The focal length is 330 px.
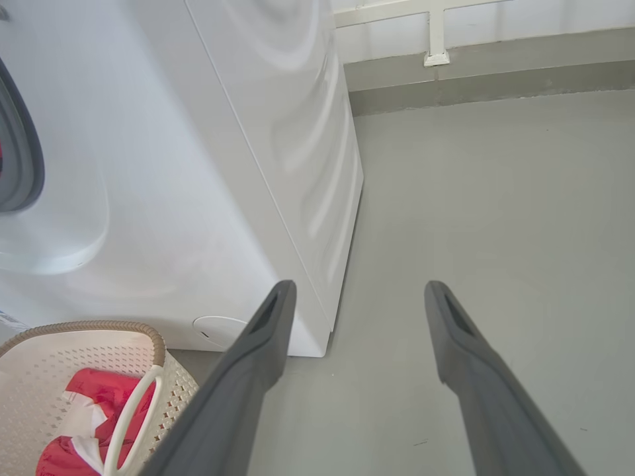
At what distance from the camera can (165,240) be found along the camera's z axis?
0.945ft

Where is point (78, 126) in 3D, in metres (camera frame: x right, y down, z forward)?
(-0.165, -0.077, 0.232)

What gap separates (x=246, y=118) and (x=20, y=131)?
6.66 inches

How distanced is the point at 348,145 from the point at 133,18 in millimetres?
404

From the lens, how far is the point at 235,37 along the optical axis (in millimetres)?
236

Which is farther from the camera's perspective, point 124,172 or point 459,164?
point 459,164

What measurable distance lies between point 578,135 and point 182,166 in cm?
73.3

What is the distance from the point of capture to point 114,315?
0.440m

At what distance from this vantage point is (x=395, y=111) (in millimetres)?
831

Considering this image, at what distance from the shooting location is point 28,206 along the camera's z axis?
1.078ft

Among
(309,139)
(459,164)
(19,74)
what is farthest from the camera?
(459,164)

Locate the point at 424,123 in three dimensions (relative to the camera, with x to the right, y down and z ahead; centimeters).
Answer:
(26.2, -28.3, 76.5)

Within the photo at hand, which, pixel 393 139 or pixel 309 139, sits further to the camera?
pixel 393 139

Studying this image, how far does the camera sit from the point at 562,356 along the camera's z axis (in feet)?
1.116

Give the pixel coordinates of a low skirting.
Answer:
(521, 71)

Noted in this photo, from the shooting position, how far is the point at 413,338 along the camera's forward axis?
412mm

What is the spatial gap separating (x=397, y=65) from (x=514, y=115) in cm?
34.8

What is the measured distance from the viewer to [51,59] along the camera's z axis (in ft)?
0.648
